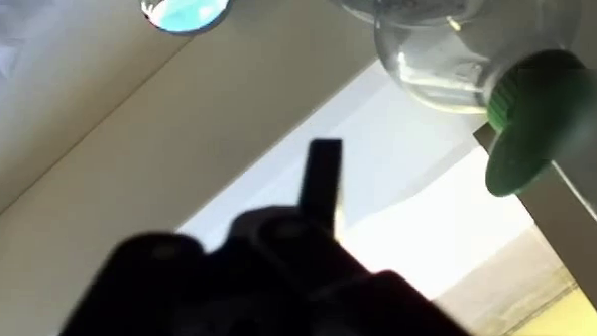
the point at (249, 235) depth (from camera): 123 mm.
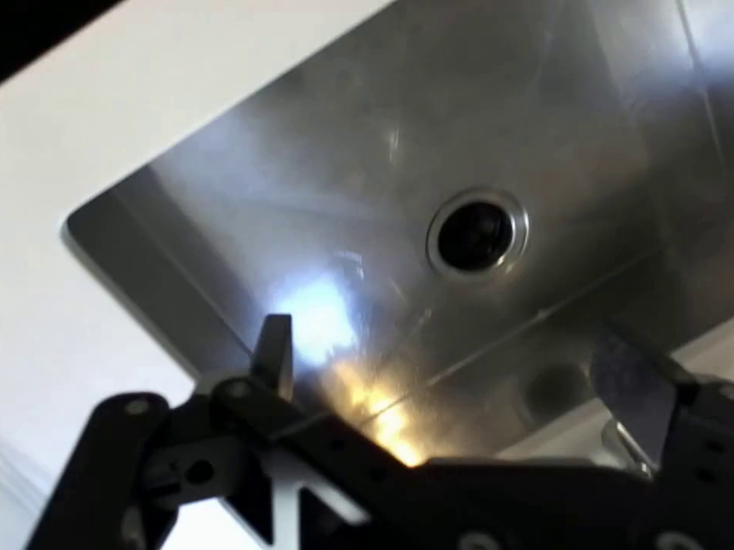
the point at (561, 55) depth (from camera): 518 mm.
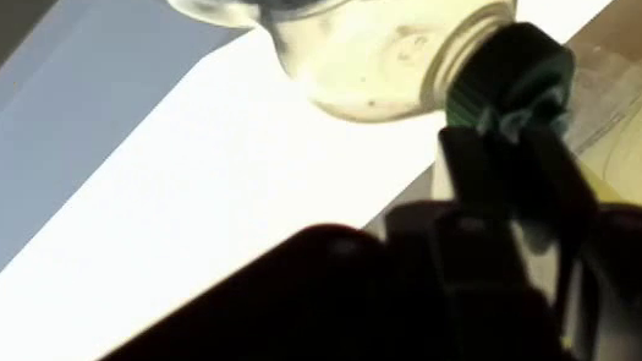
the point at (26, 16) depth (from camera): 418 mm.
